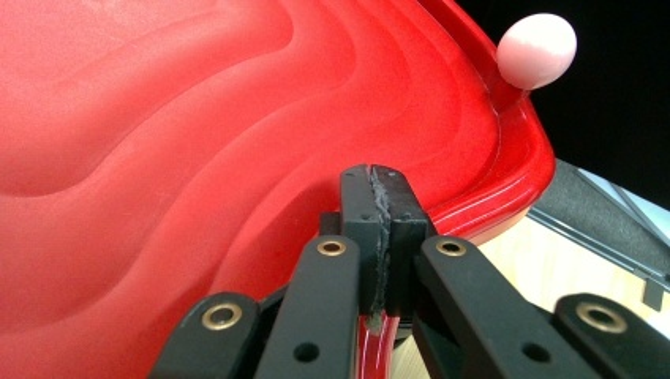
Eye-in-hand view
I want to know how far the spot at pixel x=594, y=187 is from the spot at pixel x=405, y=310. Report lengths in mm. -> My estimate is 1756 mm.
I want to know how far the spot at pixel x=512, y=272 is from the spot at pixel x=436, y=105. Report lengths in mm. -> My estimate is 394 mm.
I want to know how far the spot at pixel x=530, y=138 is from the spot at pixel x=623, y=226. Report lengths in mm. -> My estimate is 1598 mm.
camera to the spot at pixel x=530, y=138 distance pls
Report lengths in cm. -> The spot at pixel x=530, y=138 sits about 15 cm away.
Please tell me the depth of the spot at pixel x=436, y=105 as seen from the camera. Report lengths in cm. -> The depth is 16 cm.
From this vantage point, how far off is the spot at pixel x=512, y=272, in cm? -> Around 47 cm.
